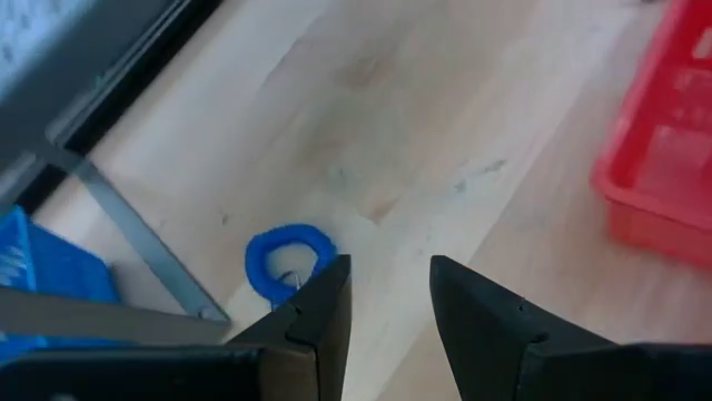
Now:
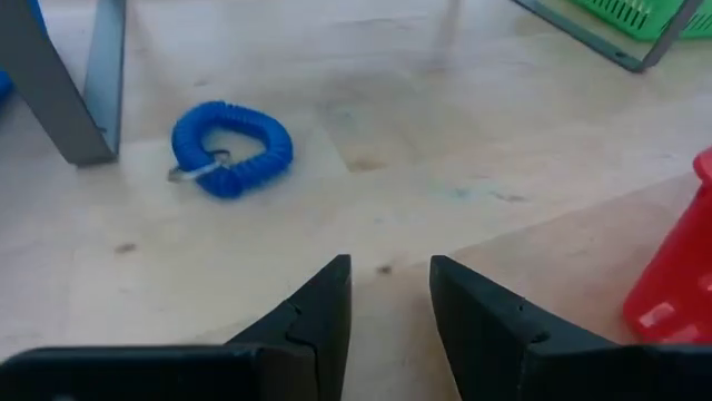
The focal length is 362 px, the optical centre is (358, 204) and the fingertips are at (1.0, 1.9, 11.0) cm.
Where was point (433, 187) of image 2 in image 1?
[437, 197]
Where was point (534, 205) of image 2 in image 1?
[514, 162]
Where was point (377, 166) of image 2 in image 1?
[391, 206]
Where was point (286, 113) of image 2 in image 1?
[301, 205]
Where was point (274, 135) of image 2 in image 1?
[311, 239]
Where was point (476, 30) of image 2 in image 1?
[373, 16]
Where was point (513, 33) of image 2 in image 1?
out of view
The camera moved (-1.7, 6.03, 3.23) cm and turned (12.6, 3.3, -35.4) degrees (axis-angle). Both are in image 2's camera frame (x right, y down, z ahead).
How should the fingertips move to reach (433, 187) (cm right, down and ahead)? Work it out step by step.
Same point in image 1: (437, 197)
Lens distortion: small
With the camera's turn undone = (437, 197) rotated by (-12.6, -3.3, 35.4) degrees = (384, 315)
Disparity in y = 315 − 187 = 128 px
Pixels from centre = 315 − 204 = 111 px
Depth = (focal length × move down − pixels from centre × move ahead) ÷ disparity = (362 × 6.03 − 111 × 3.23) ÷ 128 = (2182.86 − 358.53) ÷ 128 = 1824.33 ÷ 128 = 14.3 cm
Right of the camera = (x − centre x) × depth ÷ focal length = (433 − 358) × 14.3 ÷ 362 = 3.0 cm
Down from the camera = (y − centre y) × depth ÷ focal length = (187 − 204) × 14.3 ÷ 362 = -0.7 cm
From the fingertips = (right, down, depth) − fingertips = (3.0, -0.7, 14.3) − (1.0, 1.9, 11.0) = (2.0, -2.6, 3.3) cm
Would closing now pinch that exact spot? no
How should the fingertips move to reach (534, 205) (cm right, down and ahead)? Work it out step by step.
Same point in image 1: (514, 162)
Lens distortion: small
With the camera's turn undone = (514, 162) rotated by (-12.6, -3.3, 35.4) degrees = (466, 330)
Disparity in y = 330 − 205 = 125 px
Pixels from centre = 330 − 204 = 126 px
Depth = (focal length × move down − pixels from centre × move ahead) ÷ disparity = (362 × 6.03 − 126 × 3.23) ÷ 125 = (2182.86 − 406.98) ÷ 125 = 1775.88 ÷ 125 = 14.2 cm
Right of the camera = (x − centre x) × depth ÷ focal length = (534 − 358) × 14.2 ÷ 362 = 6.9 cm
Down from the camera = (y − centre y) × depth ÷ focal length = (205 − 204) × 14.2 ÷ 362 = 0.0 cm
From the fingertips = (right, down, depth) − fingertips = (6.9, 0.0, 14.2) − (1.0, 1.9, 11.0) = (5.9, -1.9, 3.2) cm
Would closing now pinch that exact spot? no
